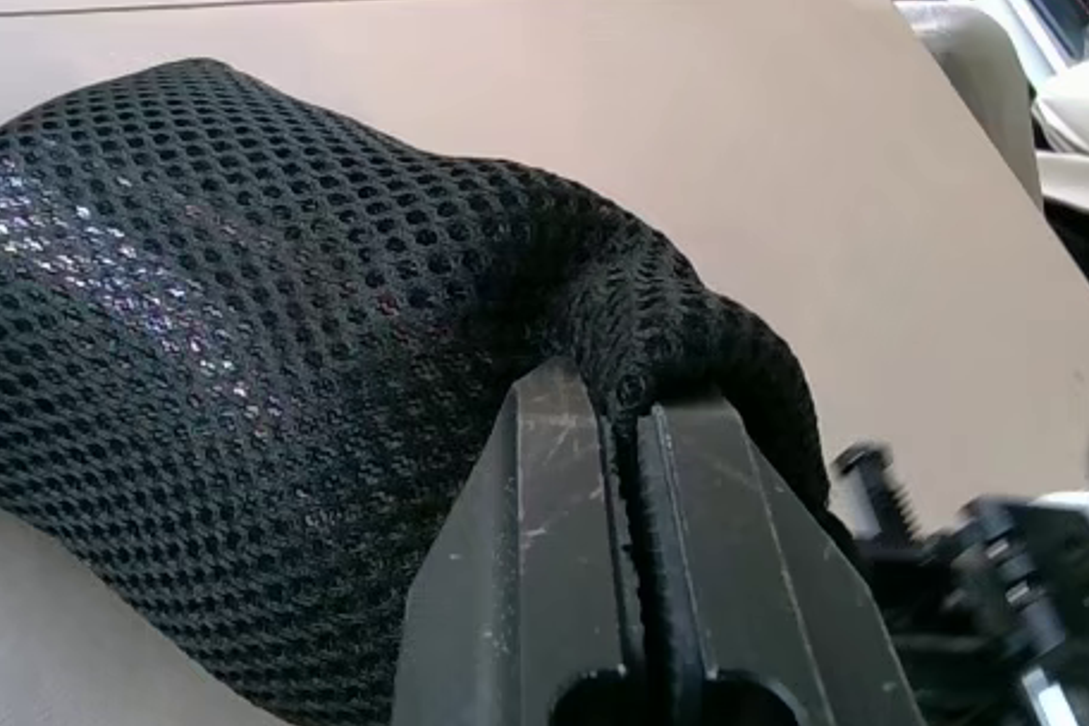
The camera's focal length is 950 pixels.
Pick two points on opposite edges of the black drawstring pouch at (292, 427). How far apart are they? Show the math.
Real span ≈ 8.0 cm
Edges: (158, 629), (472, 158)
Apparent span = √((472 - 158)² + (629 - 158)²) = 566 px
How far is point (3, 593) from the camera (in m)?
0.16
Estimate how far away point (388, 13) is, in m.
0.29
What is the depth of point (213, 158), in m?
0.13
